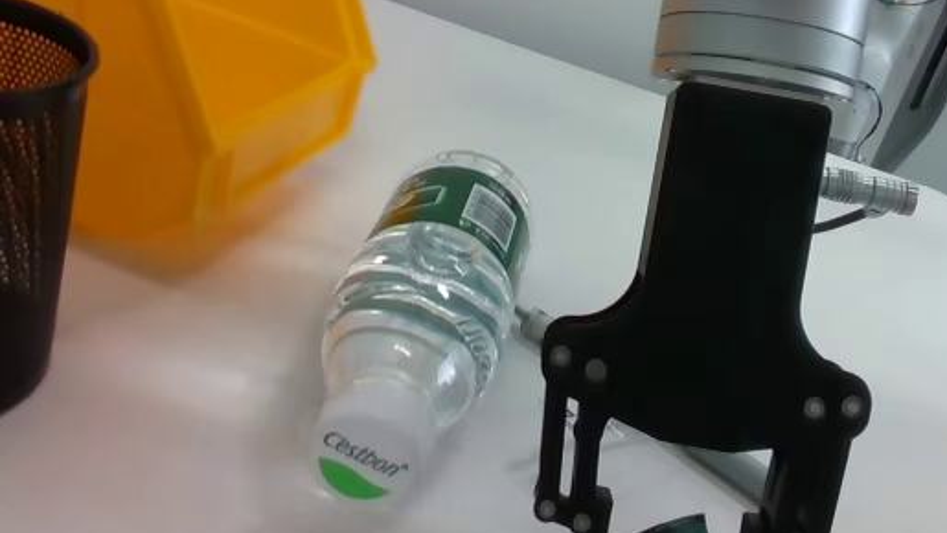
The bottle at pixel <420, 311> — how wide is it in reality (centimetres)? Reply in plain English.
The bottle at pixel <420, 311> measures 5.6 cm across.

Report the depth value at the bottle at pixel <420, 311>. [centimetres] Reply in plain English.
The distance from the camera to the bottle at pixel <420, 311> is 34.8 cm.

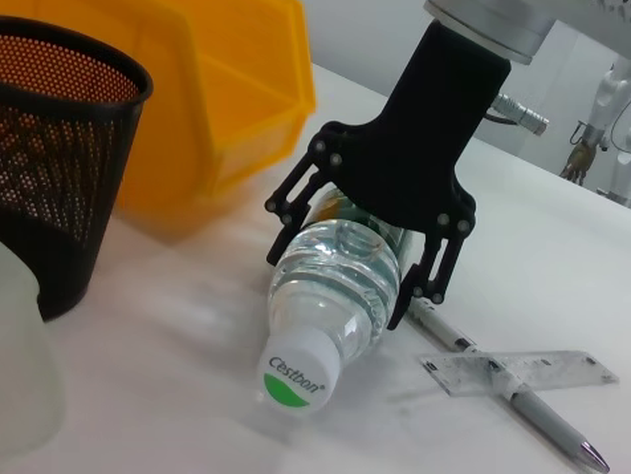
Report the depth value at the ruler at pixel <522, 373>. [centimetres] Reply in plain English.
The distance from the camera to the ruler at pixel <522, 373> is 44.7 cm.

